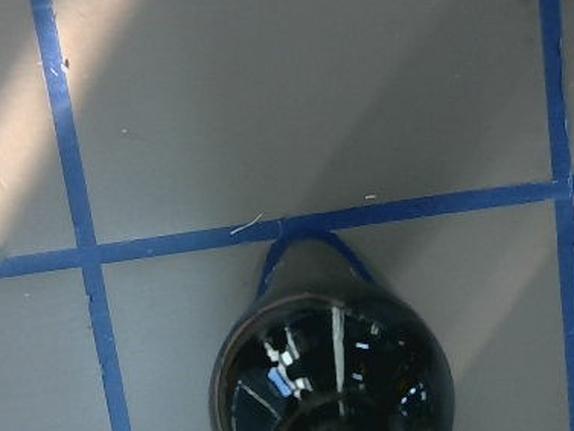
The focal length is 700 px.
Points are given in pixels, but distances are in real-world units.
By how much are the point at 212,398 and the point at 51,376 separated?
19.0cm

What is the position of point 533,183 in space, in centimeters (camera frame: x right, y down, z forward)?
(12.3, -1.6, 35.2)

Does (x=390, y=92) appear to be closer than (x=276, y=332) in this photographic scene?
No

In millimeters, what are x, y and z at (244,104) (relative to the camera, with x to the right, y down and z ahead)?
(-21, -54, 351)

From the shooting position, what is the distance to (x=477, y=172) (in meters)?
0.352

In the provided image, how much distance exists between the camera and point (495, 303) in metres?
0.359

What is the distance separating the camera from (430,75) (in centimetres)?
34.8

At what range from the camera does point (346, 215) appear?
1.165 ft

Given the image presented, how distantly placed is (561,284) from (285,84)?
17.2cm

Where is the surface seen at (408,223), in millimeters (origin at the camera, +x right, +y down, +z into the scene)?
(61, 4, 355)

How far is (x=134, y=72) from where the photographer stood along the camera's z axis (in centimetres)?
35.0

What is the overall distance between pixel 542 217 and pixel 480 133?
2.09 inches

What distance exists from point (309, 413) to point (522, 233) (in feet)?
0.705

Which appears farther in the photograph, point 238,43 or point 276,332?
point 238,43

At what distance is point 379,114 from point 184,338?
151 millimetres

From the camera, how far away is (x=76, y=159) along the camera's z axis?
354mm

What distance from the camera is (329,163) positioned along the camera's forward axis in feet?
1.157

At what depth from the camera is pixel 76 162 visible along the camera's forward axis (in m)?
0.354

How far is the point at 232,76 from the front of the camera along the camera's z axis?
34.9 cm

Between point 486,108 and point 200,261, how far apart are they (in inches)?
6.34

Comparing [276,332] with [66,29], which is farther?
[66,29]
